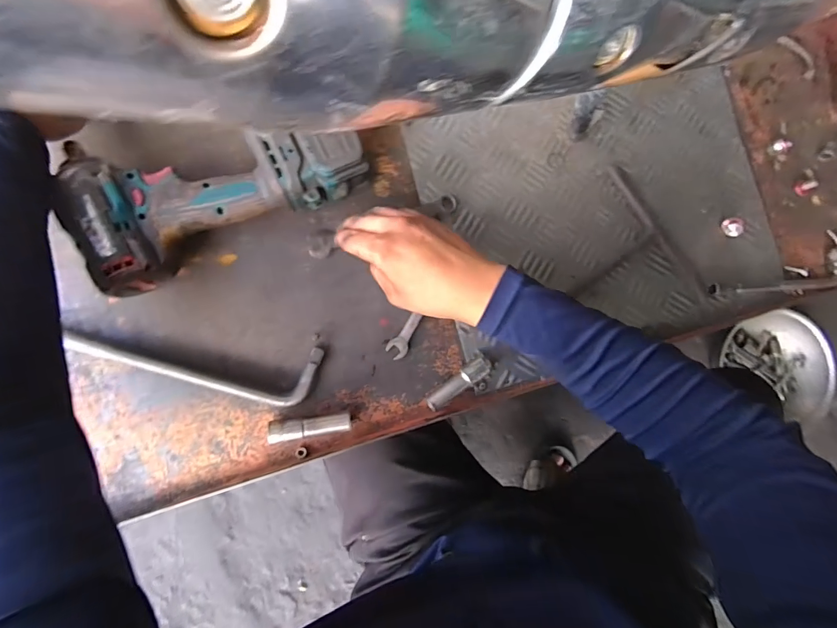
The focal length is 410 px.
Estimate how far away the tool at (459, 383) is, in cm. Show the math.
Opposite edges: (426, 406), (491, 361)
Real size across the view ~ 7.9 cm
Size in pixels = sqrt((491 - 426)**2 + (406 - 361)**2) = 79 px
Distance from the camera = focal length * real size / size in pixels = 410 * 7.9 / 79 = 41.0 cm
